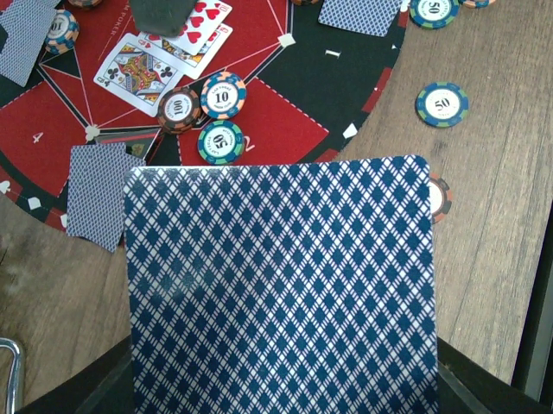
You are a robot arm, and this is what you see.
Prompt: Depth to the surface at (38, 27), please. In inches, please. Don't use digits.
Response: Fourteen inches

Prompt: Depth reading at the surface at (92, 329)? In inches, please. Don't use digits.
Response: Eleven inches

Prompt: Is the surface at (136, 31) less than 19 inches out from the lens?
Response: Yes

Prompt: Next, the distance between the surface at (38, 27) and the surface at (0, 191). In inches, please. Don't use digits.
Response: Seven inches

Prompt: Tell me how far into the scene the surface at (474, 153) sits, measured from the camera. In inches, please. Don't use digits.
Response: Ten inches

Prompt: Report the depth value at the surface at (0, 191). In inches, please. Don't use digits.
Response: Thirteen inches

